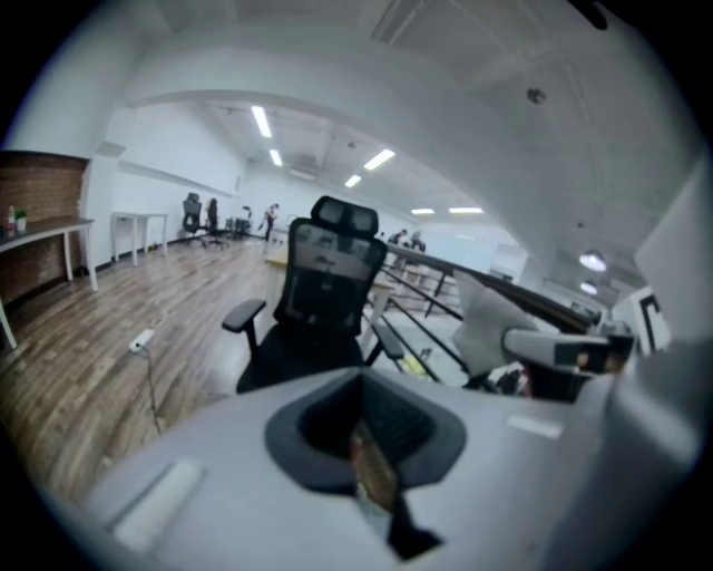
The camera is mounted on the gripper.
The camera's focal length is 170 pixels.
Operator: For this image, determine the depth of the cloth at (x=486, y=321). I need it in m.
Robot: 0.16 m.
Operator: For this image, determine the depth of the chair at (x=323, y=301). I need it in m.
Robot: 0.83 m.
Operator: For this image, determine the depth of the spot at pixel (x=333, y=193). I need it in m.
Robot: 5.52 m.
Operator: For this image, determine the depth of the spot at pixel (x=416, y=185). I need it in m.
Robot: 4.41 m.
Operator: For this image, determine the depth of the spot at pixel (x=383, y=151). I need it in m.
Robot: 2.79 m.
Operator: For this image, determine the depth of the spot at pixel (x=402, y=165). I need it in m.
Robot: 3.66 m.
